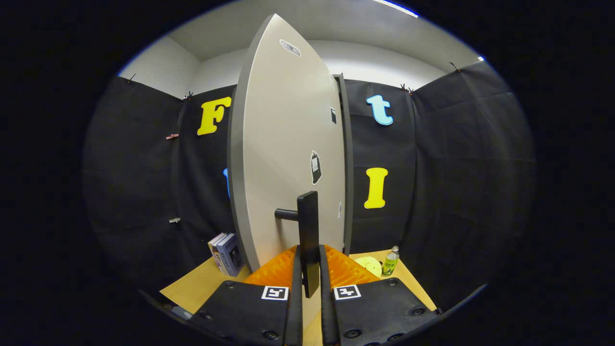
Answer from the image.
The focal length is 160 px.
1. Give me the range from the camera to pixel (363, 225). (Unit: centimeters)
101.0cm
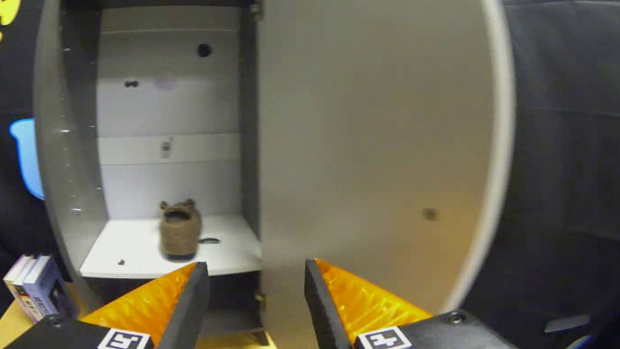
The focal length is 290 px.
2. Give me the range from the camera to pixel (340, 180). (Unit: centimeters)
26.7cm
